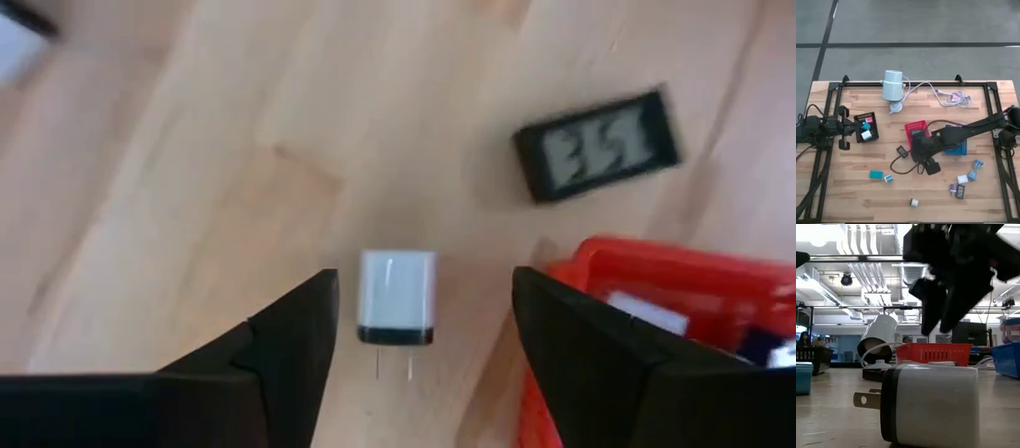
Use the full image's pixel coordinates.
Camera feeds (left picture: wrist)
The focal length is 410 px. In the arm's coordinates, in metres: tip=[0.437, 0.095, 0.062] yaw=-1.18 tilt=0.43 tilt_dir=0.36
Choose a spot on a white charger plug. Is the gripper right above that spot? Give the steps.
White charger plug: pixel (396, 296)
Going straight down, the gripper lands at: (422, 277)
Error right in the image: about -0.009 m
Error up in the image: about -0.007 m
Image right, in the arm's axes = (cos(yaw), sin(yaw)) = (cos(-1.18), sin(-1.18)) = (0.381, -0.925)
Image up, in the arm's axes = (-sin(yaw), cos(yaw)) = (0.925, 0.381)
Move = error right * image right + error up * image up = -0.009 * (0.381, -0.925) + (-0.007) * (0.925, 0.381) = (-0.010, 0.006) m
Target = tip + move = (0.437, 0.095) + (-0.010, 0.006) = (0.427, 0.101) m
Length of the move = sqrt((-0.010)^2 + 0.006^2) = 0.012 m
Lined up (within 0.02 m)? 0.012 < 0.02, so yes
